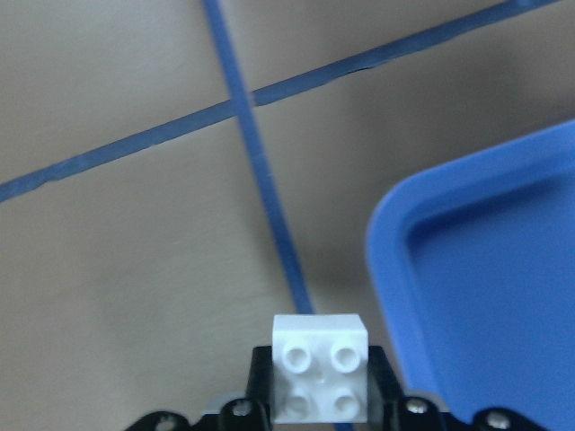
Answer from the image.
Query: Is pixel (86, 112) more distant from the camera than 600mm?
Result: No
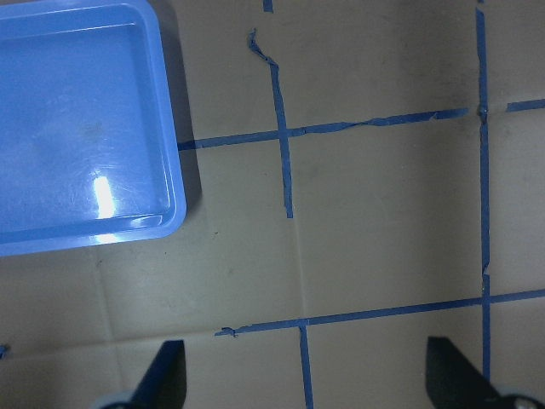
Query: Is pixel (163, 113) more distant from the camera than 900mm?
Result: No
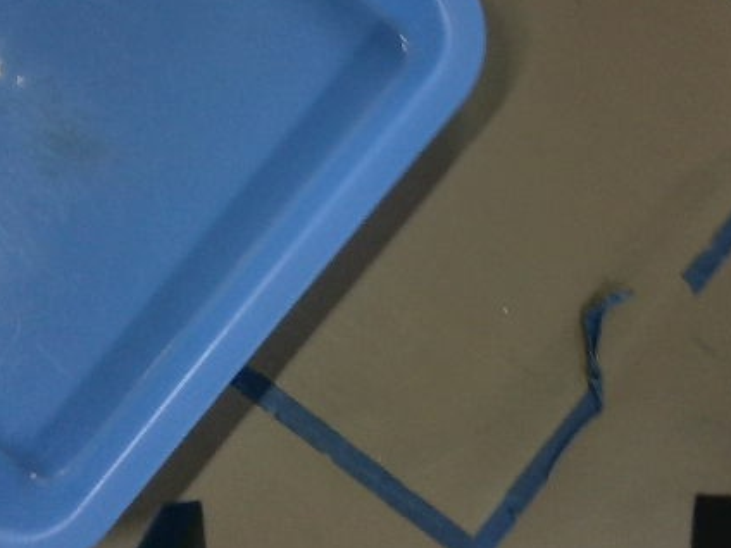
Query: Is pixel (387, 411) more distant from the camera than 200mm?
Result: Yes
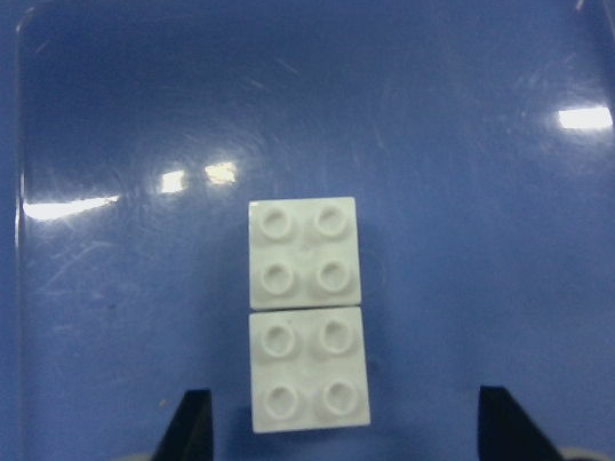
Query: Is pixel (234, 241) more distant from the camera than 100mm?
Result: Yes
